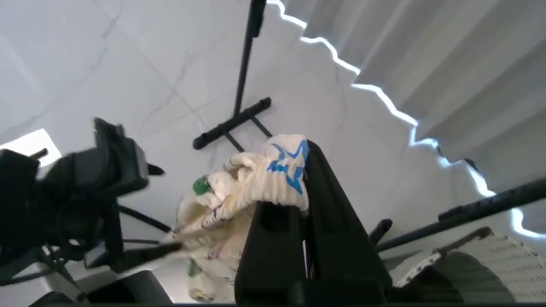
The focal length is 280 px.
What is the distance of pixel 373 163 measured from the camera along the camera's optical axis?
124.2 centimetres

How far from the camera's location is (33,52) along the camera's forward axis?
1098 millimetres

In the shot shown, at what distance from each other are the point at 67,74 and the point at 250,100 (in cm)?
74.2

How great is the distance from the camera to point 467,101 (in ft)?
3.635

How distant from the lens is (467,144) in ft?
4.031

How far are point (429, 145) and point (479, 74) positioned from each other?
1.350 ft

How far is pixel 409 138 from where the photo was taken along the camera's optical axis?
135.4 cm

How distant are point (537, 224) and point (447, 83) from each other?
29.01 inches

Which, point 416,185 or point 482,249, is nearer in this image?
point 482,249

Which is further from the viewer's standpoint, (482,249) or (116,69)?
(116,69)

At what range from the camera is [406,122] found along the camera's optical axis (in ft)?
4.590

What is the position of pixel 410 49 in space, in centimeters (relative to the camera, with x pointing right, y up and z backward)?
(62.2, 45.8, -121.4)

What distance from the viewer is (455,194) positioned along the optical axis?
1.255 m

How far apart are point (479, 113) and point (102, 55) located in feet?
5.285

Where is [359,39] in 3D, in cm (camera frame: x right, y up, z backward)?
(43.7, 55.8, -135.1)

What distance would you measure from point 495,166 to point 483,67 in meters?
0.485

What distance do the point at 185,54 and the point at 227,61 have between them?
0.196 meters

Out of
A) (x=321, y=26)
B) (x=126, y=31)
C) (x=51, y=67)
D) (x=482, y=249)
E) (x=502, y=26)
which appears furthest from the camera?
(x=321, y=26)

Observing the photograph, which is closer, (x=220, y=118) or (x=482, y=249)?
(x=482, y=249)

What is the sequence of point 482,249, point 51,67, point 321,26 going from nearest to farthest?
point 482,249
point 51,67
point 321,26

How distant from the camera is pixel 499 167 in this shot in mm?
1215

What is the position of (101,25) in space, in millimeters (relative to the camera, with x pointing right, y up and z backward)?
(-768, 581, -1239)

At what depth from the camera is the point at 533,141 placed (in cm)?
105.9
